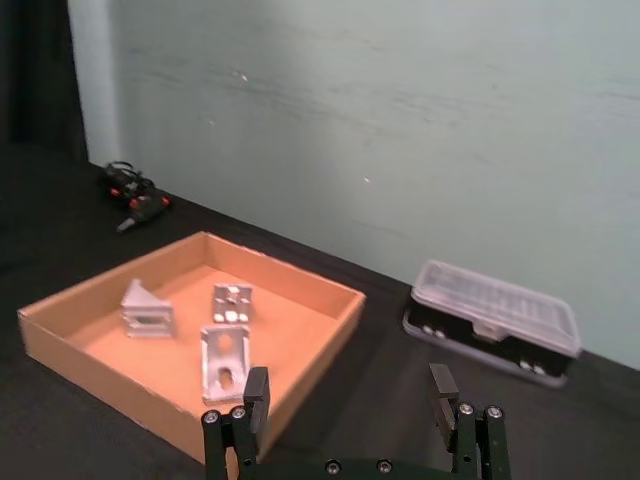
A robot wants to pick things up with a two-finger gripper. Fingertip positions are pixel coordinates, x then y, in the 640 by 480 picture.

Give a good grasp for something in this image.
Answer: [[202, 302], [258, 311]]

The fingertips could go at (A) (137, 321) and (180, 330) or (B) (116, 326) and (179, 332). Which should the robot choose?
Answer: B

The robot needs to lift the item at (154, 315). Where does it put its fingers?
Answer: [[116, 311], [183, 333]]

